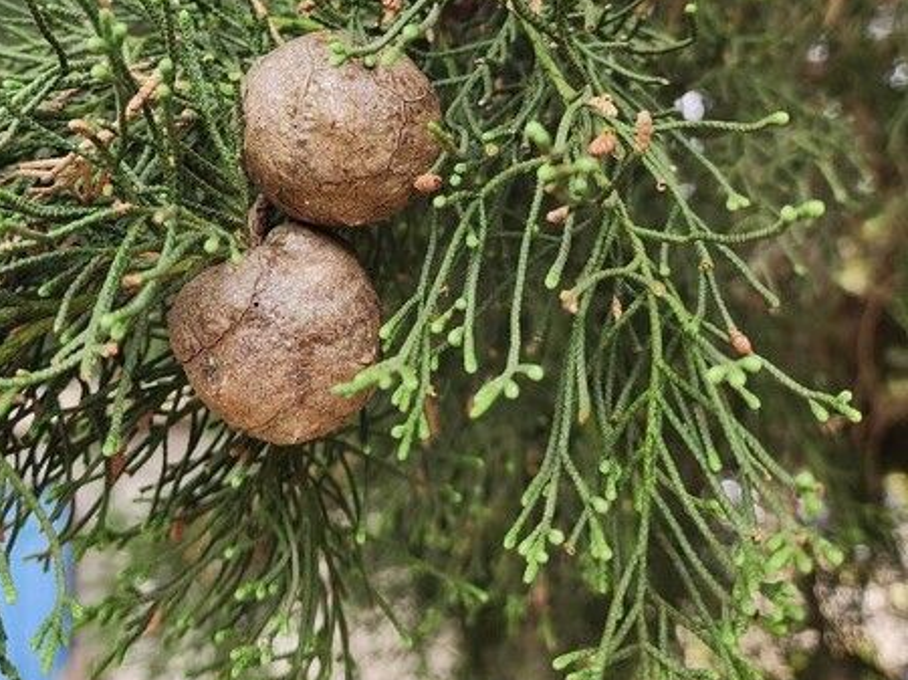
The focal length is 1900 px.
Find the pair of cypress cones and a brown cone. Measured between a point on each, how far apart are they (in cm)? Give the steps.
Pair of cypress cones: pixel (297, 267), depth: about 28.2 cm
Brown cone: pixel (279, 335), depth: about 27.8 cm
Gap in the image plane: about 1.0 cm
Depth gap = 28.2 - 27.8 = 0.4 cm
Distance = sqrt(gap in the image plane^2 + depth gap^2) = sqrt(1.0^2 + 0.4^2) = 1.1 cm
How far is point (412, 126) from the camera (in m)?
0.284
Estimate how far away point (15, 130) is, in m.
0.287
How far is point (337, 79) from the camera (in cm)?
27.9
